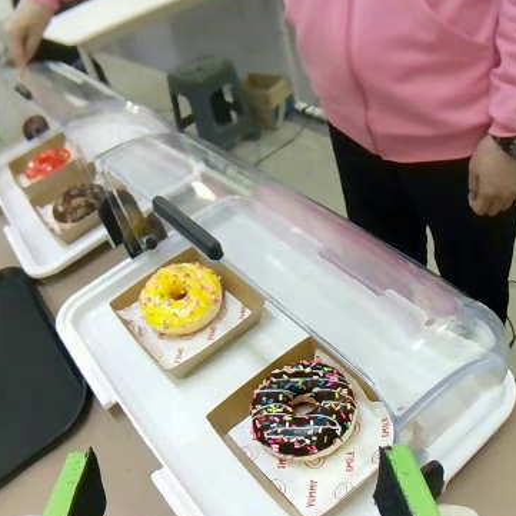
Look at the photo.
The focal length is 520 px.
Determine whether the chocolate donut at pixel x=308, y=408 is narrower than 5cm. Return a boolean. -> false
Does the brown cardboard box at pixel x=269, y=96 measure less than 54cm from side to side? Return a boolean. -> true
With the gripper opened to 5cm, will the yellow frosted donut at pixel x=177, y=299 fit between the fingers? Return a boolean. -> false
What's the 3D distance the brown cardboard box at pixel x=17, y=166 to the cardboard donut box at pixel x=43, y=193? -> Looks like 16.7cm.
